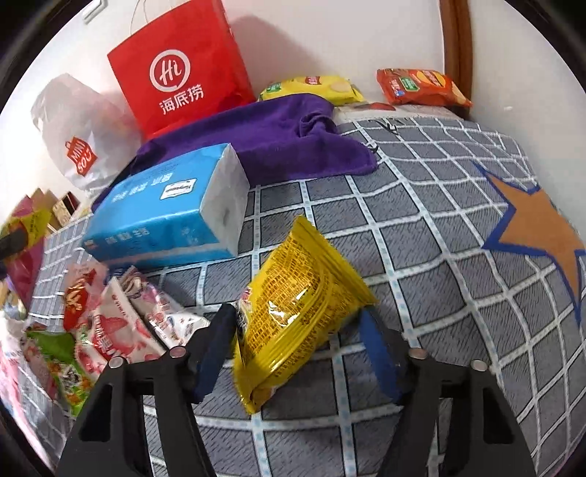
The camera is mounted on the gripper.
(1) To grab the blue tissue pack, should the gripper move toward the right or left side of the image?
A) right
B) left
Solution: B
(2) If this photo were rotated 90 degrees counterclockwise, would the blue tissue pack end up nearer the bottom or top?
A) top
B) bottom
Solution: B
